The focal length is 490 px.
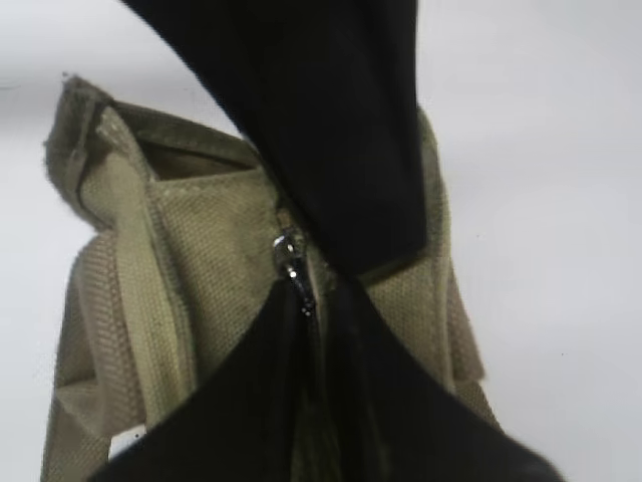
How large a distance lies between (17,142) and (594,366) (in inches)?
15.32

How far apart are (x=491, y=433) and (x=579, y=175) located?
34.6 cm

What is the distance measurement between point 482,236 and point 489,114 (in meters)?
0.099

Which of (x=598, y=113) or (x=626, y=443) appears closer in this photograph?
(x=626, y=443)

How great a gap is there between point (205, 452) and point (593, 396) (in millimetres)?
309

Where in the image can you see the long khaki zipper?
[313,301]

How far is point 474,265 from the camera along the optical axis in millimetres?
323

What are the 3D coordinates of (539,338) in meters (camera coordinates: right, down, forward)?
(0.135, 0.072, 0.309)

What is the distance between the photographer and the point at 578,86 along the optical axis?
39.4 cm

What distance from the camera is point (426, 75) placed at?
1.232 feet

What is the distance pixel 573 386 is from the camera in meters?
0.301

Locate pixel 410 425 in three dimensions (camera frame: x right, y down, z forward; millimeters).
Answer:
(12, 27, 66)

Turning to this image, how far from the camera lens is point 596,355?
0.310m

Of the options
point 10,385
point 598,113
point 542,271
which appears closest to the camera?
point 10,385

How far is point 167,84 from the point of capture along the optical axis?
1.144 feet

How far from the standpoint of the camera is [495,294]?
1.040 ft

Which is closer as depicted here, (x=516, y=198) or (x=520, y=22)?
(x=516, y=198)

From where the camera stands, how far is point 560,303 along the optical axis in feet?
1.052
